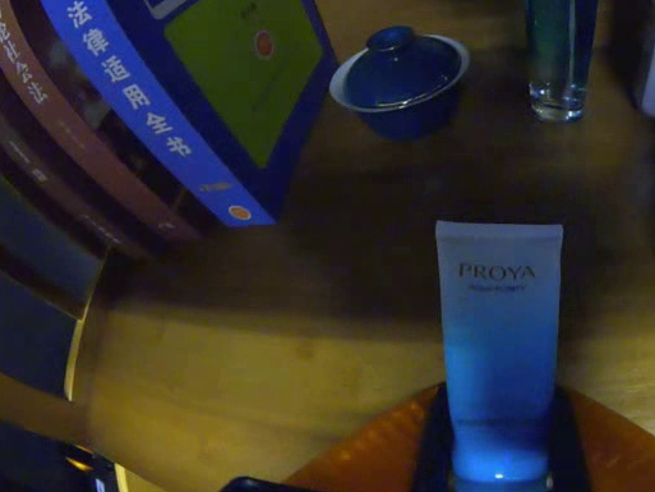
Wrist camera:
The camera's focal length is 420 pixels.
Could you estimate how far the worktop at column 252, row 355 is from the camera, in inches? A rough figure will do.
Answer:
8
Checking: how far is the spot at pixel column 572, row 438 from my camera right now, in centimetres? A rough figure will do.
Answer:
9
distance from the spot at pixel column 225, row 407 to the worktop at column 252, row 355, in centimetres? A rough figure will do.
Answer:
3
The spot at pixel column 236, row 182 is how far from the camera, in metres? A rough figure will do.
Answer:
0.21
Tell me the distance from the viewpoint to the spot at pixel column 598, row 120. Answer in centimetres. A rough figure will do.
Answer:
18
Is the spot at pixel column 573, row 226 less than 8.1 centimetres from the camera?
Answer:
No.
